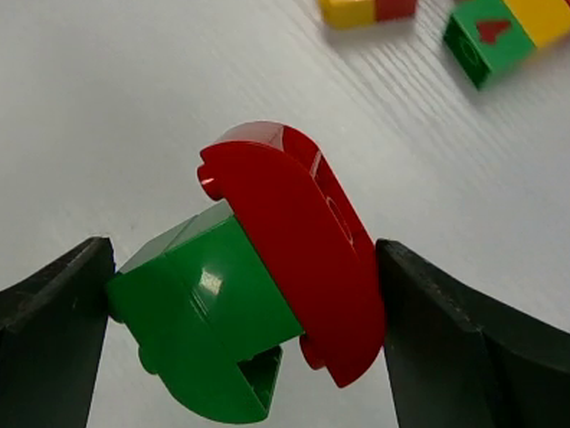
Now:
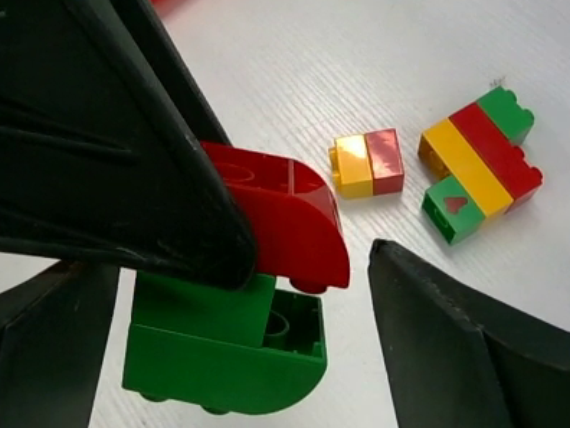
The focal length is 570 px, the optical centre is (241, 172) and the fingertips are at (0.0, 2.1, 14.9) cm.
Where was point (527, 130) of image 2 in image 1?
out of view
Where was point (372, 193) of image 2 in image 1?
[372, 19]
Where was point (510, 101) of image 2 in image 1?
out of view
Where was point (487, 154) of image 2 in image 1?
out of view
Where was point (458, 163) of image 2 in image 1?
out of view
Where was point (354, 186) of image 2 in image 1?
[348, 9]
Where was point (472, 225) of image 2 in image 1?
[515, 60]
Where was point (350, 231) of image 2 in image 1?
[342, 74]
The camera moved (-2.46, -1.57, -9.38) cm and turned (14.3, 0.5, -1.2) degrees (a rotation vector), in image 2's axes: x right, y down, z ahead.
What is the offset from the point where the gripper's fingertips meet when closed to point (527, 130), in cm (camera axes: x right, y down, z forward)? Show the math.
Match in image 1: out of view, so can't triangulate
Depth ~ 33.6 cm
Right of the camera ~ 17.1 cm
Down from the camera ~ -2.5 cm
From the fingertips = (right, down, depth) - fingertips = (17.1, -2.5, 33.6) - (0.0, 2.1, 14.9) = (17.1, -4.6, 18.7) cm
Would closing now pinch that exact spot? no
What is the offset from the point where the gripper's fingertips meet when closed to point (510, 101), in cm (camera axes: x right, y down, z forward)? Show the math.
Match in image 1: out of view, so can't triangulate
Depth ~ 34.0 cm
Right of the camera ~ 16.2 cm
Down from the camera ~ -4.2 cm
From the fingertips = (right, down, depth) - fingertips = (16.2, -4.2, 34.0) - (0.0, 2.1, 14.9) = (16.2, -6.3, 19.1) cm
Would closing now pinch that exact spot? no
